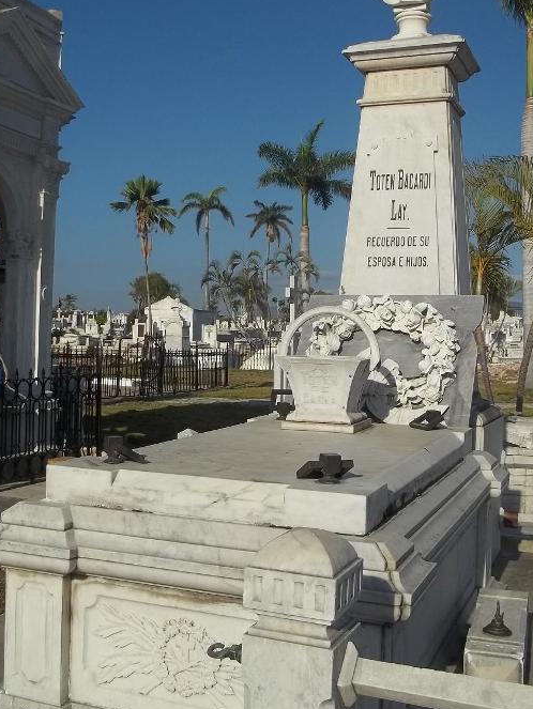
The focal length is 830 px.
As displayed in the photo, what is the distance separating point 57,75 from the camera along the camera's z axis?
12904 mm

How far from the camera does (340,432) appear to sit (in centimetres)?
631

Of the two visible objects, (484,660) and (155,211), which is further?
(155,211)

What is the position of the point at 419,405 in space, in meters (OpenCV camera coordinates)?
(1.35, 0.45, 7.35)

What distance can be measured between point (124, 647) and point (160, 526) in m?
0.55

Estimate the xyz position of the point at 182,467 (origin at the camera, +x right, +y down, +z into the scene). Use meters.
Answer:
(-0.43, 0.58, 4.24)

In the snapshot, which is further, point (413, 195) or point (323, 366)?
point (413, 195)

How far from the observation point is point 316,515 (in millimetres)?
3526

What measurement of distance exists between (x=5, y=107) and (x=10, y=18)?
126cm

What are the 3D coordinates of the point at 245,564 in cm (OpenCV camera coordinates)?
(-8, 83, 330)

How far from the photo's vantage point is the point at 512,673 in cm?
445

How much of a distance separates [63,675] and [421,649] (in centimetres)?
177

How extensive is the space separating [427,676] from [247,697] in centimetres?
57

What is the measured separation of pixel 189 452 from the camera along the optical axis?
494 cm

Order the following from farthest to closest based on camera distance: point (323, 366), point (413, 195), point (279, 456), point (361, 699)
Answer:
point (413, 195)
point (323, 366)
point (279, 456)
point (361, 699)

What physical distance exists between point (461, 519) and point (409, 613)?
162cm

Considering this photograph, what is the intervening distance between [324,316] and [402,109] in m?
2.38

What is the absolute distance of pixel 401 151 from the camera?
838 cm

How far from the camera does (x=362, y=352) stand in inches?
294

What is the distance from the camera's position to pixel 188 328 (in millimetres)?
49972

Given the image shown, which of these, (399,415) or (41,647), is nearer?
(41,647)

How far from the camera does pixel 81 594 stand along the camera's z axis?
3679mm

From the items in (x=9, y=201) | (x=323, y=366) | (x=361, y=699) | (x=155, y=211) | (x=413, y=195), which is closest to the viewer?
(x=361, y=699)
